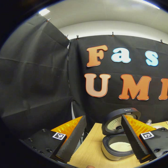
How much farther from the viewer is the spot at x=74, y=84 than the spot at x=154, y=101?
=> 45.3 centimeters
What's the z-distance of the spot at x=101, y=132 from the camera?
=> 60.4 centimeters
Roughly how far is the spot at x=87, y=103 from the spot at x=101, y=132 in the actual scene?
=> 47.3 centimeters
Give the depth of the spot at x=149, y=37 relative to the camera.
=> 56.7 centimeters
